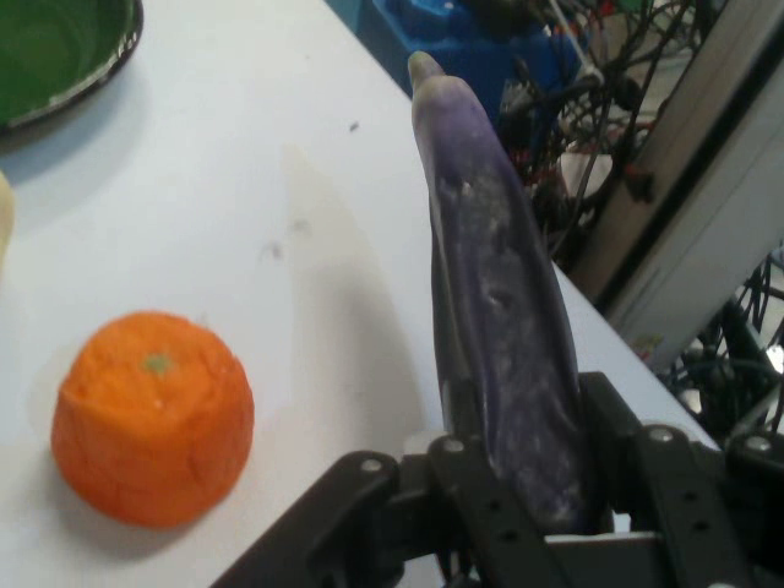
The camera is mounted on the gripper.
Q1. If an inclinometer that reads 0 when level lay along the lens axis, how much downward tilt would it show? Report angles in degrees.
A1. 47

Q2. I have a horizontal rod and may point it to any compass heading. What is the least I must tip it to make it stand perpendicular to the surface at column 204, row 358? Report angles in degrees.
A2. 79

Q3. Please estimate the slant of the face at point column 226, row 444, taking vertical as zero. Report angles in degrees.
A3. 13

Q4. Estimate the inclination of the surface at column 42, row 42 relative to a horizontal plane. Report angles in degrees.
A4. 4

